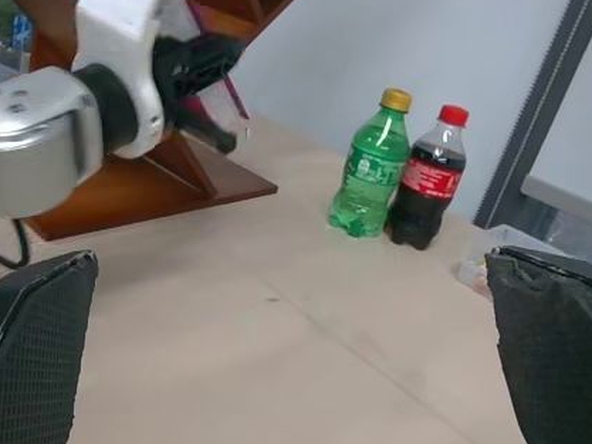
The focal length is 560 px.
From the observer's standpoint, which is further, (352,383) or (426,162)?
(426,162)

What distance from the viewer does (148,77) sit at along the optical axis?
29.6cm

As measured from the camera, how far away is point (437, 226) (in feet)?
1.941

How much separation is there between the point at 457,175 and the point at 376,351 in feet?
0.760

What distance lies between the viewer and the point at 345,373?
387 millimetres

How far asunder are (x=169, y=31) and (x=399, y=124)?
0.304 meters

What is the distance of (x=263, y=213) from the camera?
0.587 m

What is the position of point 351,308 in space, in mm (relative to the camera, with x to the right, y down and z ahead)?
(44, 70, 464)

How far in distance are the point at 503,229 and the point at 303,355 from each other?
33.3 centimetres

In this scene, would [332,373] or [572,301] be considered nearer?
[572,301]

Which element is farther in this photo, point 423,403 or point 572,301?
point 423,403

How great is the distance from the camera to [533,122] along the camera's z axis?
0.849 meters

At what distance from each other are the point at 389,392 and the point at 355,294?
0.118 meters

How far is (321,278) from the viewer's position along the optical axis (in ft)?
1.627

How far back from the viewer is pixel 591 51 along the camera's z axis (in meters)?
0.814

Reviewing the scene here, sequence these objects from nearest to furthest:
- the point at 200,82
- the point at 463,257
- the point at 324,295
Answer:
1. the point at 200,82
2. the point at 324,295
3. the point at 463,257

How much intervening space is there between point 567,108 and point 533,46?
102 mm

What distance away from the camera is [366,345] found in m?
0.424

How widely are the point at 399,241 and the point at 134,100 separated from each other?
1.241ft

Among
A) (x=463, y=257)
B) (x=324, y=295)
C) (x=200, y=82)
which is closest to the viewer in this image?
(x=200, y=82)

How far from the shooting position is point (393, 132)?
0.561 m

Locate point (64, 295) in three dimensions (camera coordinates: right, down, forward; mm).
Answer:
(-36, 11, 84)

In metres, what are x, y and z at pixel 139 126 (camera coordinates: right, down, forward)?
(-0.088, -0.053, 0.307)
